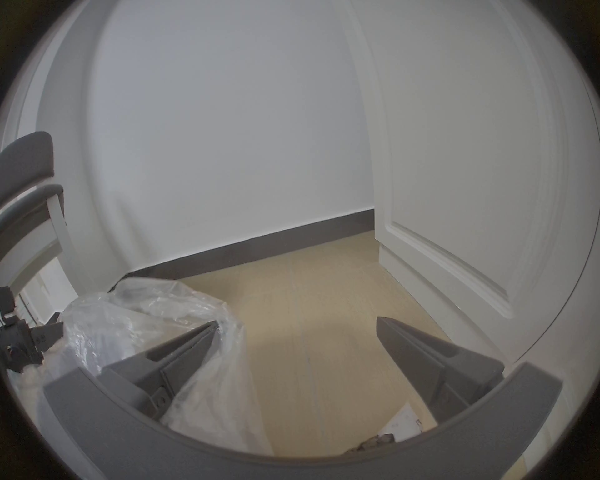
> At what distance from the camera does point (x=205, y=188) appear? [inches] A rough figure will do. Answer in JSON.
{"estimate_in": 19}
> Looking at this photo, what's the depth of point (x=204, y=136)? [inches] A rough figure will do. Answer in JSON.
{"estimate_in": 16}
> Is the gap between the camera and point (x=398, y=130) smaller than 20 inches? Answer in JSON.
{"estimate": true}
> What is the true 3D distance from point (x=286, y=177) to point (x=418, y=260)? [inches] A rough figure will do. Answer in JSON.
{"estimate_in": 17}
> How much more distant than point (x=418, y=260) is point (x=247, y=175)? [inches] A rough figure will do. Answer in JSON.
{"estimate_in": 9}
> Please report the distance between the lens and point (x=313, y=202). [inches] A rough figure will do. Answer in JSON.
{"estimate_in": 22}
